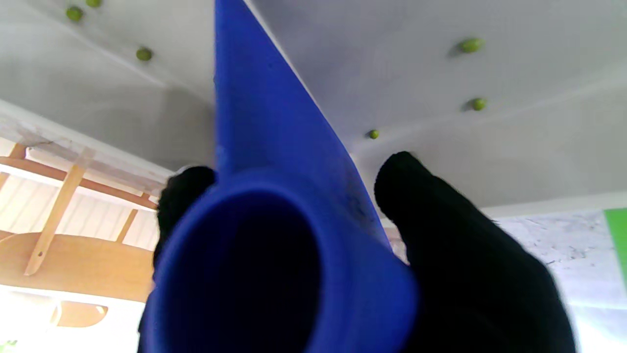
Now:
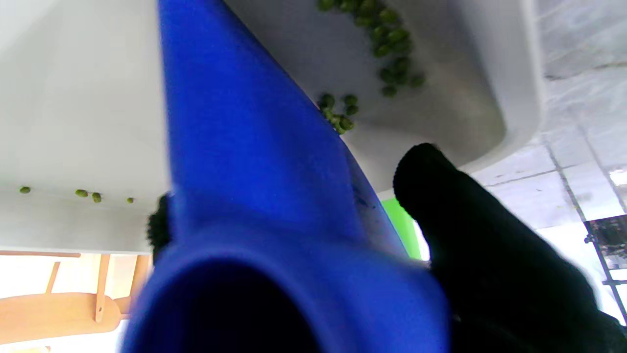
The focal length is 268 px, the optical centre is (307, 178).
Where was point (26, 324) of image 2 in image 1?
[89, 273]
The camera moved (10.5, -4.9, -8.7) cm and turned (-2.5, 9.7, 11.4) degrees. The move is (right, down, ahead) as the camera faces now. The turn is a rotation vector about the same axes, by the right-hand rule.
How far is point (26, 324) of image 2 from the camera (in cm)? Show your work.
Same point in image 1: (89, 273)
Lens distortion: too large to triangulate
Depth ≈ 31.7 cm
